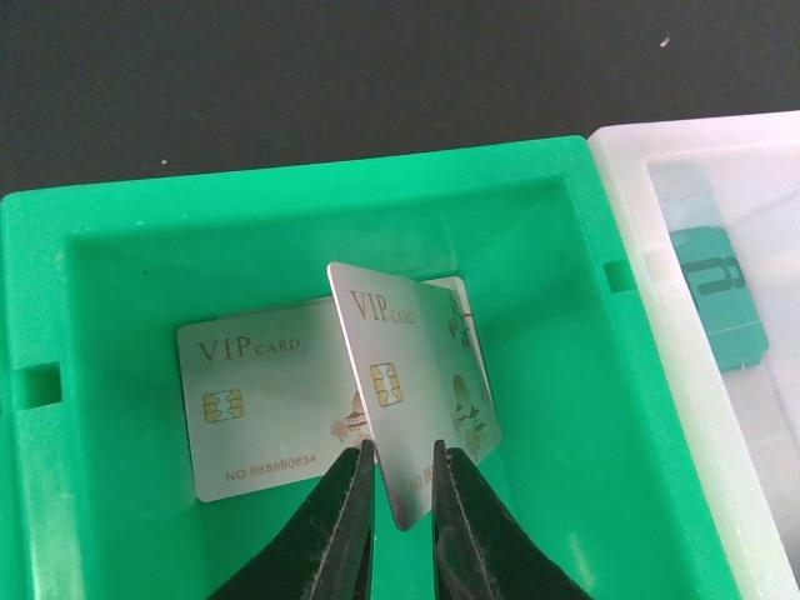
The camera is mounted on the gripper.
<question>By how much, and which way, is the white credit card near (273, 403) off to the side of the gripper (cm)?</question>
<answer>left: 4 cm</answer>
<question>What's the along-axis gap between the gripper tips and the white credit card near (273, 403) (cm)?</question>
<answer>approx. 5 cm</answer>
